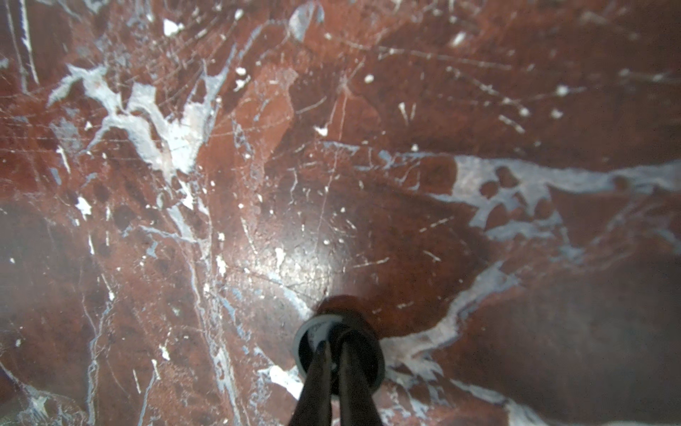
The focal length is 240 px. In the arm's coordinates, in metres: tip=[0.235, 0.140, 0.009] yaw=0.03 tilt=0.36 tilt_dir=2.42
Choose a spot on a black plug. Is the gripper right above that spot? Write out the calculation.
Black plug: pixel (305, 343)
Going straight down, the gripper lands at: (334, 351)
Error right in the picture ≈ -0.013 m
Error up in the picture ≈ -0.002 m
Picture right, in the arm's axes = (cos(yaw), sin(yaw)) = (cos(0.03), sin(0.03)) = (1.000, 0.030)
Picture up, in the arm's axes = (-sin(yaw), cos(yaw)) = (-0.030, 1.000)
Move = error right × picture right + error up × picture up = -0.013 × (1.000, 0.030) + (-0.002) × (-0.030, 1.000) = (-0.013, -0.002) m
Target = tip + move = (0.235, 0.140) + (-0.013, -0.002) = (0.222, 0.138) m
Distance to move = √((-0.013)² + (-0.002)²) = 0.013 m
Lined up (within 0.02 m)? 0.013 < 0.02, so yes
